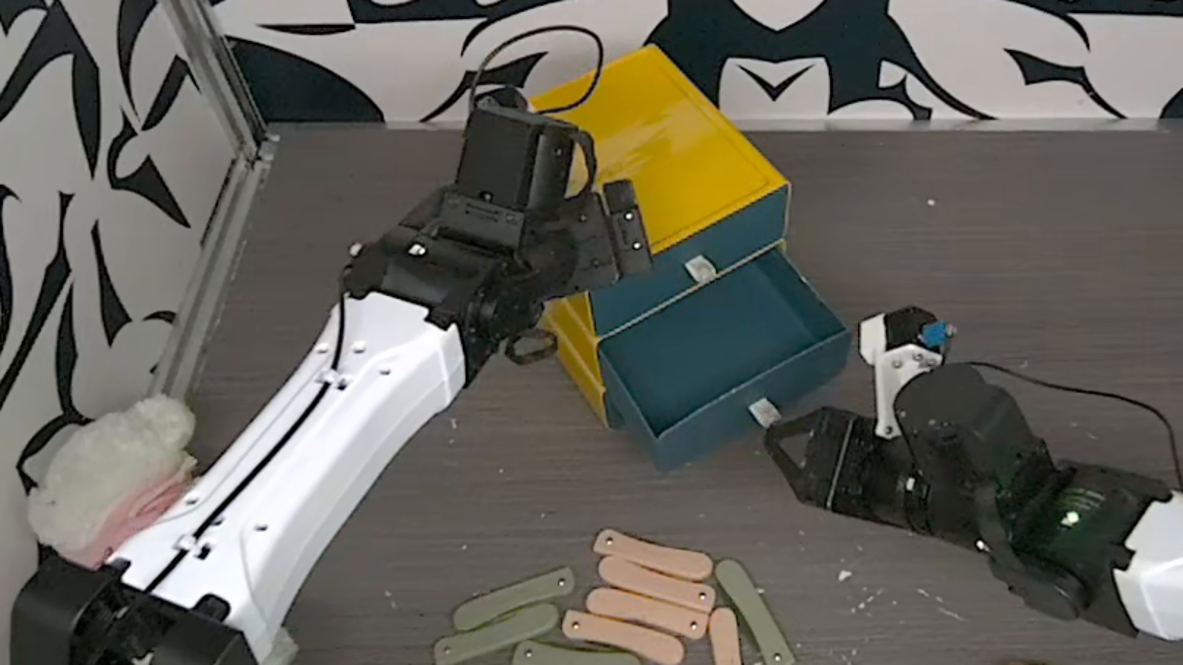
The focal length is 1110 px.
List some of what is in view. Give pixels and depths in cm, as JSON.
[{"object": "pink folding knife top", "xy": [647, 550], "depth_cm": 91.5}, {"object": "olive folding knife", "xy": [538, 621], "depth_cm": 87.7}, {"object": "olive folding knife", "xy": [567, 661], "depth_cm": 86.4}, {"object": "olive folding knife", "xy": [483, 605], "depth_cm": 88.5}]
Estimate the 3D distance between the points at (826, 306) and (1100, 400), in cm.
25.2
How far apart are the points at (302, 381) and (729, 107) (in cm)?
78.7
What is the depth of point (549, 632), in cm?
87.4
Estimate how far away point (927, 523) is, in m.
0.692
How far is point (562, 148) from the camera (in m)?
0.650
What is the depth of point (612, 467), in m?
0.975
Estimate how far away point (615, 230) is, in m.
0.765
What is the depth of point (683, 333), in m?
0.887
